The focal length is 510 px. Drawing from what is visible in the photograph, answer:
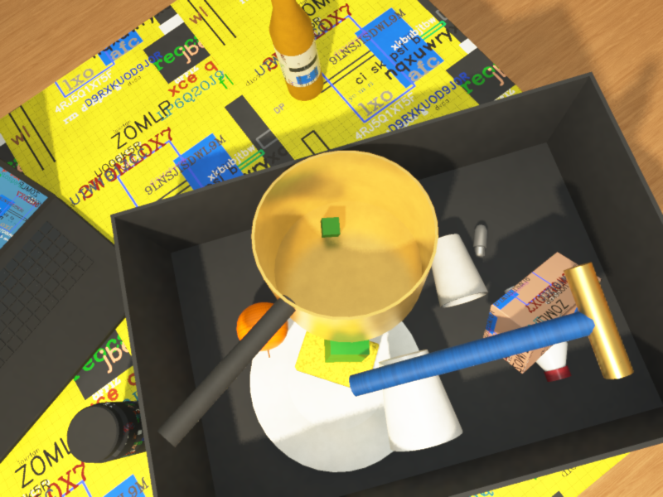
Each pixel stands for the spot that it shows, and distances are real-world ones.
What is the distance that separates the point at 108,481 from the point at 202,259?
0.330 metres

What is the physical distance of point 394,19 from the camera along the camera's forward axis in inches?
33.31

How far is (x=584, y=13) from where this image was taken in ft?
5.081

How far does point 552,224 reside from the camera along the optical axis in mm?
723

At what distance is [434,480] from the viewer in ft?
1.941

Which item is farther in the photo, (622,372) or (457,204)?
(457,204)

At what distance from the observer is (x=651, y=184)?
138.7 centimetres

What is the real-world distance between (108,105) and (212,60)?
0.631 feet

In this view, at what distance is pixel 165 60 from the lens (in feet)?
2.860

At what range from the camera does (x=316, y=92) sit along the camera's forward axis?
811 mm

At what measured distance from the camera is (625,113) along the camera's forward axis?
144.9 centimetres

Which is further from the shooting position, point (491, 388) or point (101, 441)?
point (491, 388)

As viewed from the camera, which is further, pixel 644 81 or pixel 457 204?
pixel 644 81

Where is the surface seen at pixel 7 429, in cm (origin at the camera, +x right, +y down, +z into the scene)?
(-45.9, 25.6, 71.7)

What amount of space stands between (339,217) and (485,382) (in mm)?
294

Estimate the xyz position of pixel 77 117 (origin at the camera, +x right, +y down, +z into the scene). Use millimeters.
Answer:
(-431, -223, 860)

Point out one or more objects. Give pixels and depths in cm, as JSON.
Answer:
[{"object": "pot", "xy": [331, 266], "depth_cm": 64.7}, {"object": "hammer", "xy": [518, 341], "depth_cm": 50.8}, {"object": "cup", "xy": [418, 412], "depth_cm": 58.1}]

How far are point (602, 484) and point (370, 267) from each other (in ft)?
3.218
